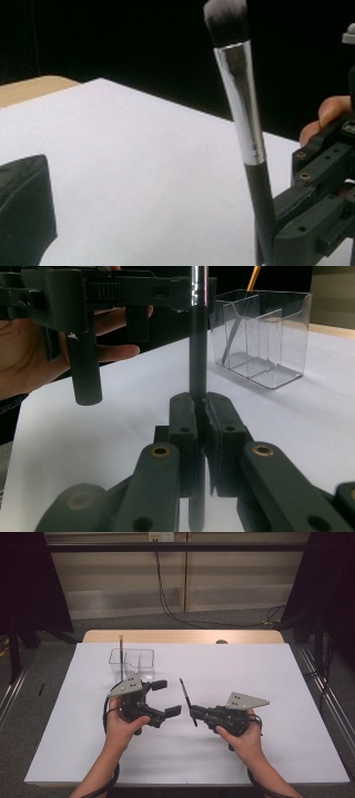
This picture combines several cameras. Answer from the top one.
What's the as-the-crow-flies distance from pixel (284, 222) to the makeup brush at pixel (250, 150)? 5.7 centimetres.
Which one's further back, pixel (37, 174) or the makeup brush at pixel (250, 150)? The makeup brush at pixel (250, 150).
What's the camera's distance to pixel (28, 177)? 7.8 centimetres.
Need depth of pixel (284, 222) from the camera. 14.9 centimetres.
